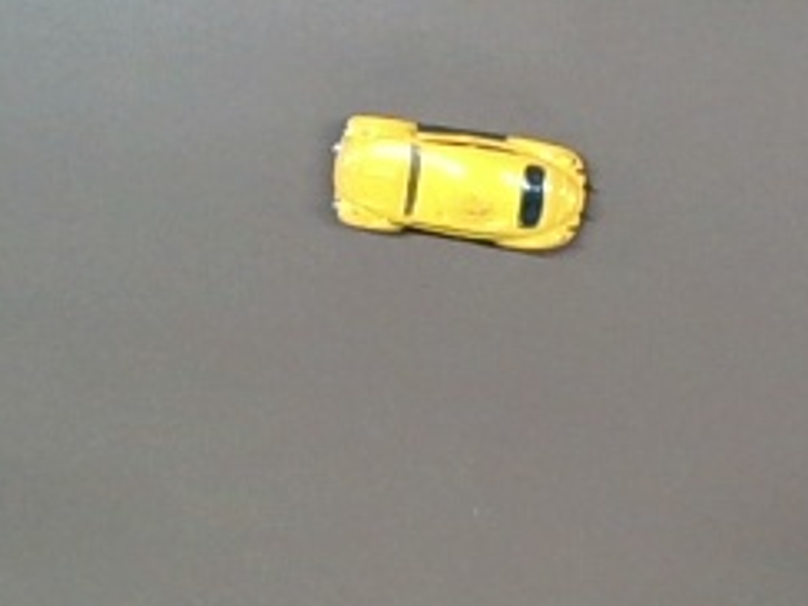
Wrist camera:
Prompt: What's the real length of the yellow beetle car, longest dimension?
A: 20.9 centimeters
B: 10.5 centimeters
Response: B: 10.5 centimeters

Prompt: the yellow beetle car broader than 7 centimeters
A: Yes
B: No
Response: B: No

